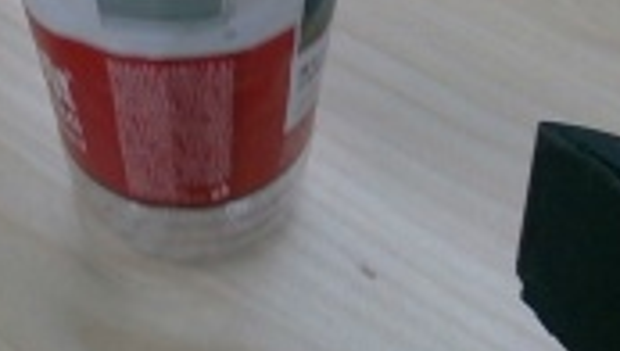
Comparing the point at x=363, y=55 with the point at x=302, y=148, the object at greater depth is the point at x=363, y=55.
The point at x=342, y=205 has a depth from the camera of 22.3 centimeters.
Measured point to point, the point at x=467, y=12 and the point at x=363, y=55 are 4.1 centimeters apart.
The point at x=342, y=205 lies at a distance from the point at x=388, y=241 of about 1.6 centimeters.
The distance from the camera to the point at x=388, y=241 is 21.9 centimeters.
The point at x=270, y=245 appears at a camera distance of 21.3 centimeters.
